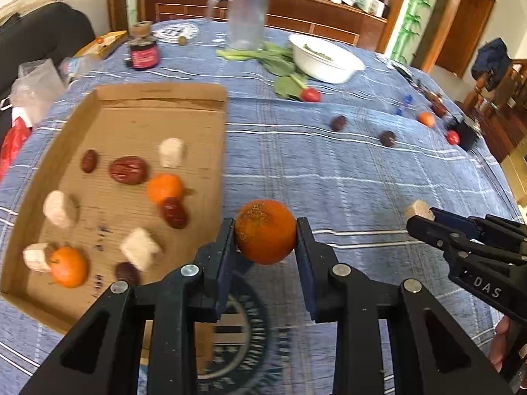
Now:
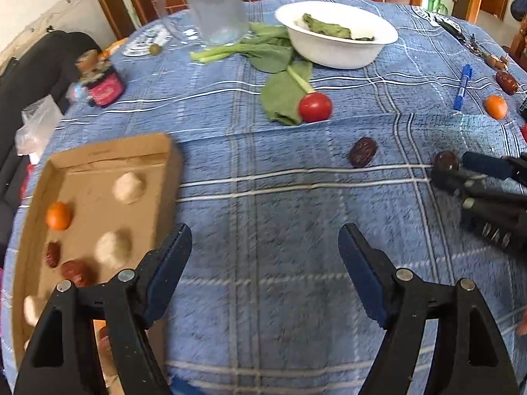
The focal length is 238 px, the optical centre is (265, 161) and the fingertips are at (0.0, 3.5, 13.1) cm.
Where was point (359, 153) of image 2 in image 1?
[339, 123]
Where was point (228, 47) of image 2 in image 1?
[249, 53]
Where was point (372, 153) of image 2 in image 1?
[344, 125]
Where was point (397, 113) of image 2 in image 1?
[359, 108]
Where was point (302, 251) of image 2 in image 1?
[309, 162]
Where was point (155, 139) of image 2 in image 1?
[213, 89]
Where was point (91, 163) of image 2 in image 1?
[139, 100]
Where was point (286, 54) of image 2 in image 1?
[291, 66]
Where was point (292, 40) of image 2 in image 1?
[294, 58]
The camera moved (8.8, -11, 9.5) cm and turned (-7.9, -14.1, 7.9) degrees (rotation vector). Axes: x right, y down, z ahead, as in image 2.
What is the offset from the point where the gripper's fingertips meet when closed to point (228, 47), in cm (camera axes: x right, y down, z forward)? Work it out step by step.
Same point in image 1: (249, 53)
Lens distortion: large, but it mostly cancels out here
With the camera's turn undone = (249, 53) rotated by (7.9, 14.1, -7.9) degrees = (290, 9)
Disparity in x = 290 - 228 = 62 px
Pixels from centre = 290 - 265 = 25 px
Depth = (focal length * move right - pixels from centre * move ahead) / disparity = (238 * 8.8 - 25 * 9.5) / 62 = (2094.4 - 237.5) / 62 = 1856.9 / 62 = 30.0 cm
Right of the camera ~ -5.1 cm
Down from the camera ~ -15.9 cm
From the fingertips = (right, down, depth) - fingertips = (-5.1, -15.9, 30.0) - (0.0, 3.5, 13.1) = (-5.1, -19.4, 16.9) cm
Between the fingers? no
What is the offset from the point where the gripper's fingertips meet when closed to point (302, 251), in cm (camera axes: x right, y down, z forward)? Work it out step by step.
Same point in image 1: (309, 162)
Lens distortion: small
With the camera's turn undone = (309, 162) rotated by (7.9, 14.1, -7.9) degrees = (372, 117)
Disparity in y = 117 - 251 = -134 px
Pixels from centre = 117 - 161 = -44 px
Depth = (focal length * move down - pixels from centre * move ahead) / disparity = (238 * (-11) - (-44) * 9.5) / (-134) = (-2618 - (-418)) / (-134) = -2200 / (-134) = 16.4 cm
Right of the camera ~ 2.7 cm
Down from the camera ~ 6.5 cm
From the fingertips = (right, down, depth) - fingertips = (2.7, 6.5, 16.4) - (0.0, 3.5, 13.1) = (2.7, 3.0, 3.3) cm
Between the fingers? no
